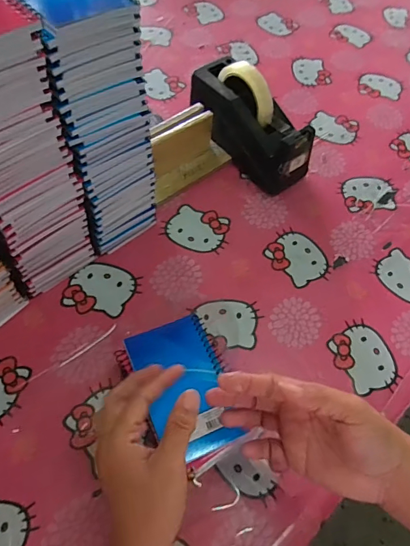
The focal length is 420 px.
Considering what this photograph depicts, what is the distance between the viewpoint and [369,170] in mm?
657

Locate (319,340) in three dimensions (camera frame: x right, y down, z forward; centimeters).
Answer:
(14.0, 8.3, 51.0)

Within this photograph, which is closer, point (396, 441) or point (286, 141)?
point (396, 441)

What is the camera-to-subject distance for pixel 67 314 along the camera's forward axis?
0.50 metres

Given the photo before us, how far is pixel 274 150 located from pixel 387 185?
20.9 centimetres

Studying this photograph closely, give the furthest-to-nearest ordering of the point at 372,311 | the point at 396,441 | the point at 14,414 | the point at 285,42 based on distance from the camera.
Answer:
the point at 285,42, the point at 372,311, the point at 14,414, the point at 396,441

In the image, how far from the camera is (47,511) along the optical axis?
40.0 centimetres

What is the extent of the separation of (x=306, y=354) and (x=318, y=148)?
354mm

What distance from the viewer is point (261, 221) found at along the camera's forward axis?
59.3 centimetres

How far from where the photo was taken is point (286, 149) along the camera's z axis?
0.56 metres

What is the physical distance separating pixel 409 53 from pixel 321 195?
467mm

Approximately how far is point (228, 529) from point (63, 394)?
217 mm

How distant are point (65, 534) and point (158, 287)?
0.898 ft

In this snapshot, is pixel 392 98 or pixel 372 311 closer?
pixel 372 311

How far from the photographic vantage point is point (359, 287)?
555 millimetres

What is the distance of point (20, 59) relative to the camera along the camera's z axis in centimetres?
29.8

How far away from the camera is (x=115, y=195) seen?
1.584 ft

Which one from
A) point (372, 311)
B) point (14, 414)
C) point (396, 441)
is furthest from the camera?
point (372, 311)

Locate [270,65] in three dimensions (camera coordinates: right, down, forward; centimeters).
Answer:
(12.3, -39.2, 77.9)

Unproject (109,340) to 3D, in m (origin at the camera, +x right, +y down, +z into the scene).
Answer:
(-0.111, 0.079, 0.487)

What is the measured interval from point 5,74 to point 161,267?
29.2 centimetres

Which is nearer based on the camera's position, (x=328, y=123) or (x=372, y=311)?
(x=372, y=311)

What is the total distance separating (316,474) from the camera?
31.6 cm
